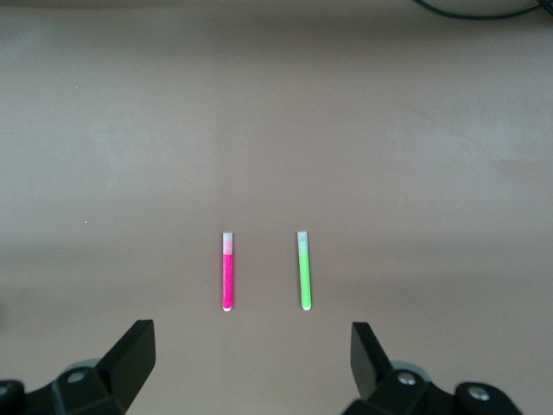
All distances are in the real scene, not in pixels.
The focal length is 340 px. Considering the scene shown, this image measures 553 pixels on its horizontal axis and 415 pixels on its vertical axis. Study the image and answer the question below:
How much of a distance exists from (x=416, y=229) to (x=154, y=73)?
0.50m

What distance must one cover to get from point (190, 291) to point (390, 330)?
34.8 cm

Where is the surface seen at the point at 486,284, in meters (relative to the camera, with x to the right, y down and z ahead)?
(0.354, 0.128, 0.564)

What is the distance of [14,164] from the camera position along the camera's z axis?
0.56m

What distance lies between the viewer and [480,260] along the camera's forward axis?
56.1 cm

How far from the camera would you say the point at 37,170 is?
0.56 m

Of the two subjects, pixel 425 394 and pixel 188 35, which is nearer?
pixel 425 394

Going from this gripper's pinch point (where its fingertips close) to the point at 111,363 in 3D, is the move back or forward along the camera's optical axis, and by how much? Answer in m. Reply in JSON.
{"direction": "back", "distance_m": 0.049}

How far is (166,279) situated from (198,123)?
0.880 ft

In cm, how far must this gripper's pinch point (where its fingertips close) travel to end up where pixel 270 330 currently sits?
43.5

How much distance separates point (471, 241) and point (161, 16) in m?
0.63

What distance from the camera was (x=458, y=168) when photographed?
0.55m

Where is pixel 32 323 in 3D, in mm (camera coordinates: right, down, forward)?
(-427, 199, 575)

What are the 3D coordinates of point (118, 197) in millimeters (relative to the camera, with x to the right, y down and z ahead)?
(-268, -19, 558)

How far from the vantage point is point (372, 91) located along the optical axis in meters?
0.54

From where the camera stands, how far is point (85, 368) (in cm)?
11.1

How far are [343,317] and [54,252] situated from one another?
0.51 m

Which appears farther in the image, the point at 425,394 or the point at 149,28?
the point at 149,28

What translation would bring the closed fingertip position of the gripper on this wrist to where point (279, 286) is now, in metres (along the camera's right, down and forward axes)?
(0.012, 0.072, 0.403)

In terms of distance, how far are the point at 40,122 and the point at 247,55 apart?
361 mm

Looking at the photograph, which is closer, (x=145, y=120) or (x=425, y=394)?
(x=425, y=394)

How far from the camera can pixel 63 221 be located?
0.56 meters

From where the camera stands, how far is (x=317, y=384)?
1.901ft

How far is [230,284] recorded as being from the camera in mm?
565

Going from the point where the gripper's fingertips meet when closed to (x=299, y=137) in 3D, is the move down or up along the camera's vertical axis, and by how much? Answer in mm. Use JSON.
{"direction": "up", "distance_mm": 176}
